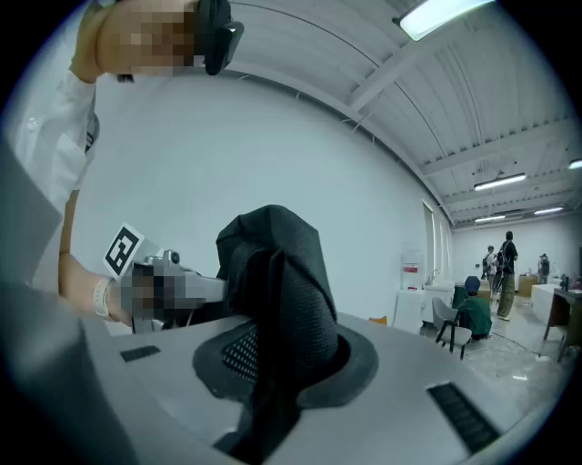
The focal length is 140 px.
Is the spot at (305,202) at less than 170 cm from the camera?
yes
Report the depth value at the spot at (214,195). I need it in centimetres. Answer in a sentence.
Seen from the camera, the spot at (214,195) lies at a depth of 66.9 cm.
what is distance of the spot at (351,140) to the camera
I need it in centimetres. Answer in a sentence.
The spot at (351,140) has a depth from the camera of 125.7 cm.
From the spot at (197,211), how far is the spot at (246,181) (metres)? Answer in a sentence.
As the crow flies, the spot at (197,211) to the spot at (246,181) is 0.323 m.
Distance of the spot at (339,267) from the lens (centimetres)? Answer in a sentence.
The spot at (339,267) has a depth from the camera of 98.8 cm.
